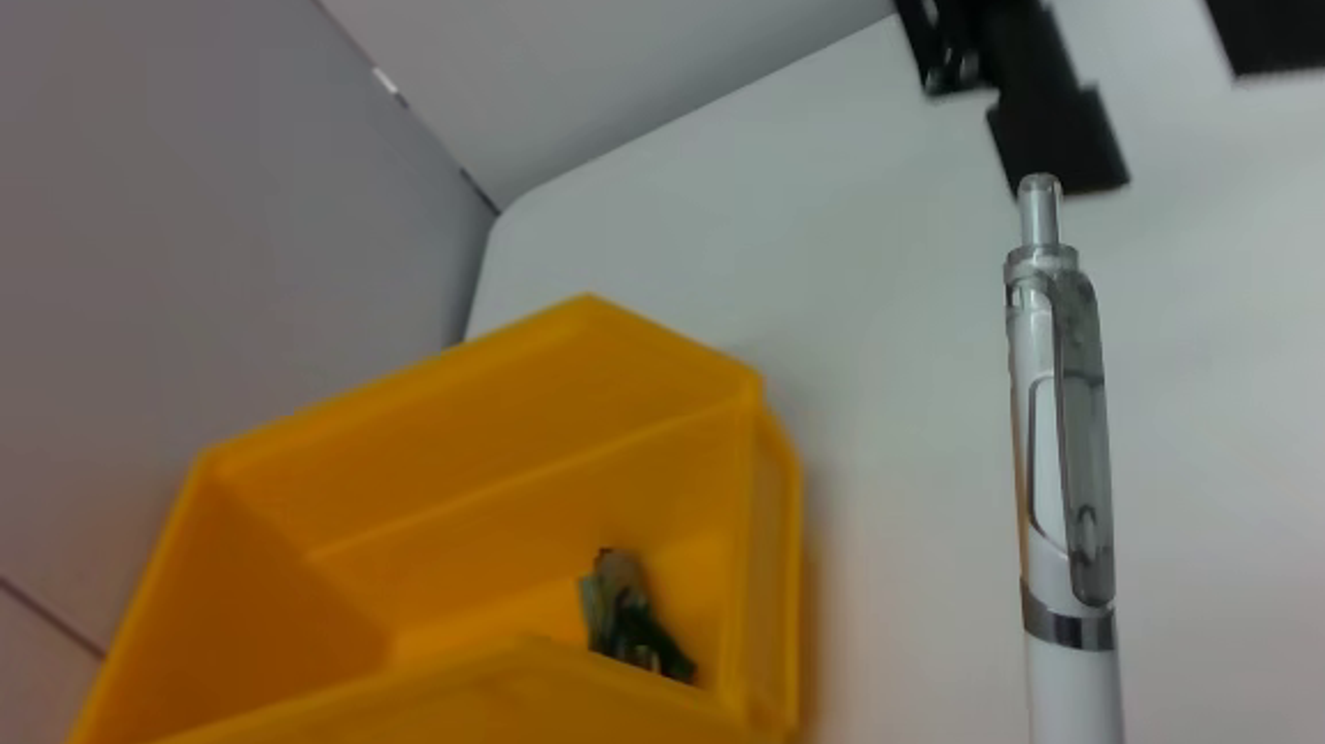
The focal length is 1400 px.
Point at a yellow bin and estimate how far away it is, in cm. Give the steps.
Location: (439, 529)
Opposite edges: (159, 539), (804, 539)
Size in pixels = 804 - 159 = 645 px
Actual size ≈ 23.6 cm
Distance = focal length * actual size / size in pixels = 1400 * 23.6 / 645 = 51.2 cm
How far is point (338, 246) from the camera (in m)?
0.708
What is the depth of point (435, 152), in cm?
83.8
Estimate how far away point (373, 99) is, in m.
0.800
